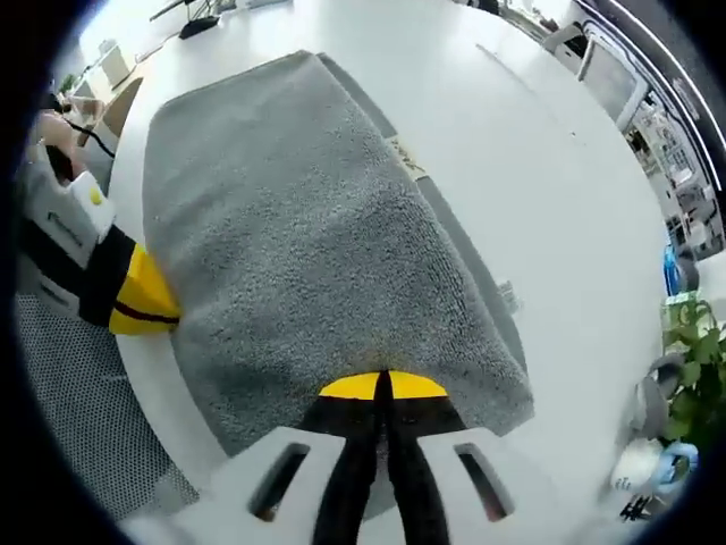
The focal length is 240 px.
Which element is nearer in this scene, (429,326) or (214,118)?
(429,326)

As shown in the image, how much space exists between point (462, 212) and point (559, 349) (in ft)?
0.45

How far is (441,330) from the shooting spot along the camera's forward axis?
0.11 metres

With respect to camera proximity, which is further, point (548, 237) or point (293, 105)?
point (548, 237)

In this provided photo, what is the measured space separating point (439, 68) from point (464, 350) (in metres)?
0.29

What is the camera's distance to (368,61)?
0.18m

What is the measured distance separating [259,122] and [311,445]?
0.19 m

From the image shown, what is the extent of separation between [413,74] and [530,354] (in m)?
0.28

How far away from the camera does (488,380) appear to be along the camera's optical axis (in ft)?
0.34

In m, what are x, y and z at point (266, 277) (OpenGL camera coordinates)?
(-0.056, -0.007, -0.115)

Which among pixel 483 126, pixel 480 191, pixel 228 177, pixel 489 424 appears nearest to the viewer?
pixel 489 424

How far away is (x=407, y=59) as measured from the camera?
0.646 feet

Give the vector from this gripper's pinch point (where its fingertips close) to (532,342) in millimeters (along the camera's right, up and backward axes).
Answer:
(101, 0, -11)

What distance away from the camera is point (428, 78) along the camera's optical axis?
19.0 centimetres

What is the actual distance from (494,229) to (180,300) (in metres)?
0.21

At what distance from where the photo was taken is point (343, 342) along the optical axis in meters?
0.11

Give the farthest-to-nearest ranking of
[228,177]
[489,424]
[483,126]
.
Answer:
[483,126] → [228,177] → [489,424]

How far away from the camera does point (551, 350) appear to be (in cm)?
14.0

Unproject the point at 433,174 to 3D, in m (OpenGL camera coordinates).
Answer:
(0.041, 0.063, -0.155)

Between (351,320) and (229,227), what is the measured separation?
8.8 cm

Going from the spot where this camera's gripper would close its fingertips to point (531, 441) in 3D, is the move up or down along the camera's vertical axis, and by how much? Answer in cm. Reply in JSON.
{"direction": "down", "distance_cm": 8.6}

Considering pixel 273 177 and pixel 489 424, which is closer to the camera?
pixel 489 424

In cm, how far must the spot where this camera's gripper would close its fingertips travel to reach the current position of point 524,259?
11.8

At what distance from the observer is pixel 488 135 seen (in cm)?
17.9

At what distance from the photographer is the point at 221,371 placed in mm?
104

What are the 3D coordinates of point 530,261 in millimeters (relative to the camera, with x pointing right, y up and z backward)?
(116, 2, -153)

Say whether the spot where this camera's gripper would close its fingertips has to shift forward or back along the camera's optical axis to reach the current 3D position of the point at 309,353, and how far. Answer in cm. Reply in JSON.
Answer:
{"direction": "back", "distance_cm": 2.0}
